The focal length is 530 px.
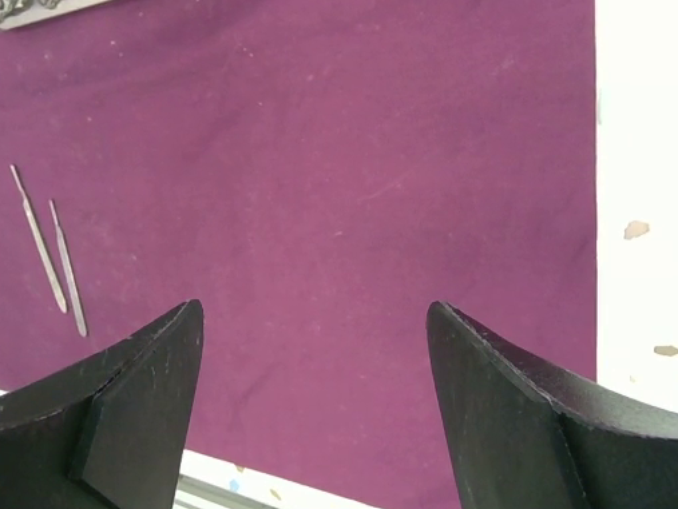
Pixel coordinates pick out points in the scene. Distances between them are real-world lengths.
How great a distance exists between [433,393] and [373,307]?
5.9 centimetres

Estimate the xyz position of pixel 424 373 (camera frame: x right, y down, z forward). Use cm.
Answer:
(4.8, 6.7, 30.1)

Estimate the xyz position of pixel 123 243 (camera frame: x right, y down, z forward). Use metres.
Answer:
(-0.163, -0.008, 0.392)

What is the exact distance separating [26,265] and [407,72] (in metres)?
0.401

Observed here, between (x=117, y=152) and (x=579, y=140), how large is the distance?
0.970ft

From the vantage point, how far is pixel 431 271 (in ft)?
0.915

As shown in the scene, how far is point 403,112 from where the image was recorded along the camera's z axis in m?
0.259

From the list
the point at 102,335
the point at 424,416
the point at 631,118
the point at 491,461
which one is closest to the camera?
the point at 491,461

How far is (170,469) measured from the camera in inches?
4.58

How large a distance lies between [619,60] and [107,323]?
1.329 ft

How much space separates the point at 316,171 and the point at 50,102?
23.3 cm

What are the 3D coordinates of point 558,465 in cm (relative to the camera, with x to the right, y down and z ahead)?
(2.9, 2.8, 7.0)

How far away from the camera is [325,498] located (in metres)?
0.375

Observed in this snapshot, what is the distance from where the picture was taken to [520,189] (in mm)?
244

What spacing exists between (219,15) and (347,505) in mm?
327

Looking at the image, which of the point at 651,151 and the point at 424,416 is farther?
the point at 424,416

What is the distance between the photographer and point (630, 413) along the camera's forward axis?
71 mm

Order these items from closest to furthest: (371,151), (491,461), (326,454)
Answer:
(491,461) → (371,151) → (326,454)

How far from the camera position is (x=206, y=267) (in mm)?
359

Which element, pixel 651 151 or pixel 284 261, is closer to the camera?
pixel 651 151

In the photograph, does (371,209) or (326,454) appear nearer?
(371,209)

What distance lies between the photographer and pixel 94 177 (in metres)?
0.385

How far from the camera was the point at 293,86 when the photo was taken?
0.282 m
